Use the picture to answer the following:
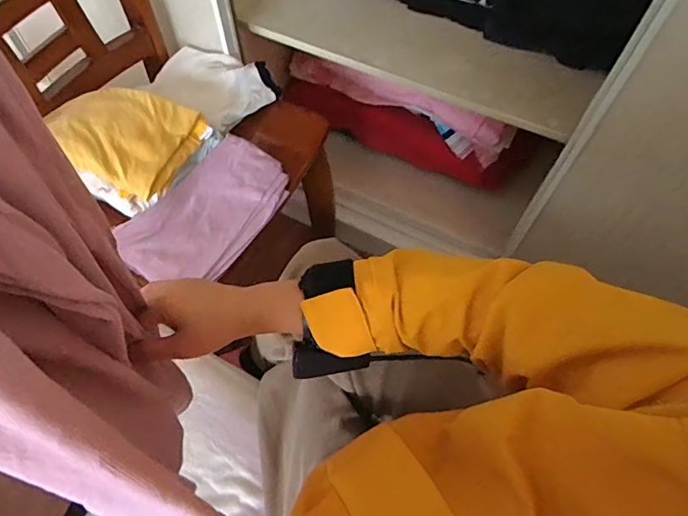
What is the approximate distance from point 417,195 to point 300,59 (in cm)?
43.4

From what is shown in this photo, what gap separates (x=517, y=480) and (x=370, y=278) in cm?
18.2

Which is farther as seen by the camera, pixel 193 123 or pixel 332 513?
pixel 193 123

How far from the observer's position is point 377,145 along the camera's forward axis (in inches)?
48.90

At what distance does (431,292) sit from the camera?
37.6 centimetres

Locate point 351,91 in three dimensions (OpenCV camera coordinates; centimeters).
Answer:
(1.6, -39.1, 112.4)

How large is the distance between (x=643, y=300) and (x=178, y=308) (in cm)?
34.8

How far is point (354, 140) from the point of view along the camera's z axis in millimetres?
1264

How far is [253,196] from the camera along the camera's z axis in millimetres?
797

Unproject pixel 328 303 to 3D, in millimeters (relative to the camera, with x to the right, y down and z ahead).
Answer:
(-12, 36, 381)

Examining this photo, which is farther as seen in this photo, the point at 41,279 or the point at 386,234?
the point at 386,234

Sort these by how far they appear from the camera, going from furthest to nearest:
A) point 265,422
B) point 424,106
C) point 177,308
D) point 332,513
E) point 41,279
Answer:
1. point 424,106
2. point 265,422
3. point 177,308
4. point 332,513
5. point 41,279

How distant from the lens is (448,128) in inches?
41.45

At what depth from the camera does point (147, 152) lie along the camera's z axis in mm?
743

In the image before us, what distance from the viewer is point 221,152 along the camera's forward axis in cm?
81.1

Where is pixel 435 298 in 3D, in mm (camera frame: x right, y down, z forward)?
(70, 31, 374)

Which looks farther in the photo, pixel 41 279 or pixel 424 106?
pixel 424 106

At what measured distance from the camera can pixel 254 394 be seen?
65.7 cm

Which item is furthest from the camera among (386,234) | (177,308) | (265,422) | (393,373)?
(386,234)

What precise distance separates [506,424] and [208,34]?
2.845 ft

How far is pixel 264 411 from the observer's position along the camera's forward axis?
63.9 centimetres

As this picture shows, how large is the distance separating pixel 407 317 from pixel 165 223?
527mm

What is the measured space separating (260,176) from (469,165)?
536mm
